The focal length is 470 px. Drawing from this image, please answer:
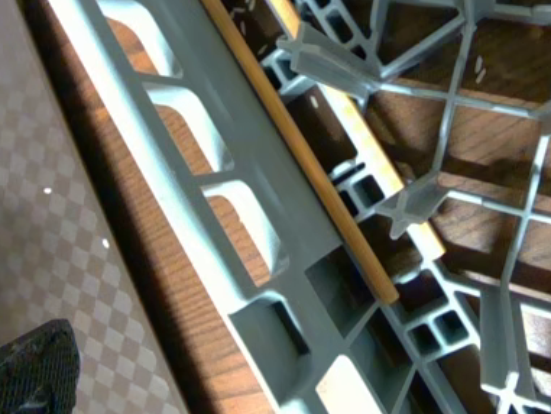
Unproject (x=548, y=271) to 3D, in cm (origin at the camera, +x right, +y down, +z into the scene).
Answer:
(11.7, 2.8, 19.0)

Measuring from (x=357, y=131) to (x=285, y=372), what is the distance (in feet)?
0.330

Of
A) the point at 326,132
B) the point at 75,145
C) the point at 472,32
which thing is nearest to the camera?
the point at 472,32

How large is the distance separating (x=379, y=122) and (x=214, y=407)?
0.599 feet

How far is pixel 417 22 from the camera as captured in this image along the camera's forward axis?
0.196m

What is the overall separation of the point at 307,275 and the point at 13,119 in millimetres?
232

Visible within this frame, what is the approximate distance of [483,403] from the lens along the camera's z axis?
0.208 m

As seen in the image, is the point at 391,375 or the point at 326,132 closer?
the point at 391,375

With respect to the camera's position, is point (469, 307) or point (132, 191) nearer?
point (469, 307)

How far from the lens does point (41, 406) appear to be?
86 millimetres

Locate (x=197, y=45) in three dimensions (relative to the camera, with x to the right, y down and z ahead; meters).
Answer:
(-0.032, -0.067, 0.196)

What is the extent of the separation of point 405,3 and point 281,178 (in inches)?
3.72

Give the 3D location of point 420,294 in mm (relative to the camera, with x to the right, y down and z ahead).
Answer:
(64, 39, 204)

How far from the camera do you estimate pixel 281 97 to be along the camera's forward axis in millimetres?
215

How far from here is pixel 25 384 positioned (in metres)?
0.079

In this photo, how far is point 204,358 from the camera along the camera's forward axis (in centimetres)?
27.2

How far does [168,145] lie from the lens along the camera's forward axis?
5.77 inches

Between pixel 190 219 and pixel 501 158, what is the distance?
0.134 meters

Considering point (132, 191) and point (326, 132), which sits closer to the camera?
point (326, 132)

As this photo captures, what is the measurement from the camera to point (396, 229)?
12.2 centimetres

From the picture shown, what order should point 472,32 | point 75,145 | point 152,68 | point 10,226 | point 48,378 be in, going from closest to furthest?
point 48,378 → point 472,32 → point 152,68 → point 75,145 → point 10,226

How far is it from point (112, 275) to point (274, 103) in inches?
5.94

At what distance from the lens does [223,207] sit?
0.832 feet
